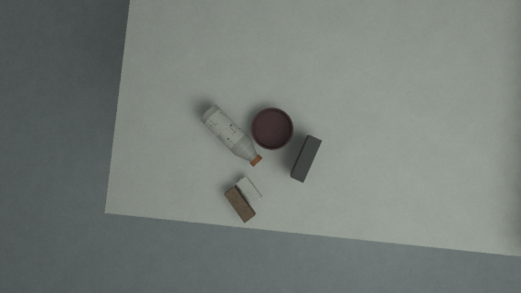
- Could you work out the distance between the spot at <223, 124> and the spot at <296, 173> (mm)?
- 200 millimetres
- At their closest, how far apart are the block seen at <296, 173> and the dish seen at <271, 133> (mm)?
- 33 millimetres
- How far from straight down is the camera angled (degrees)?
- 4°
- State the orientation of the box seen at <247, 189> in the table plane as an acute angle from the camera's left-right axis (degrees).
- 53°
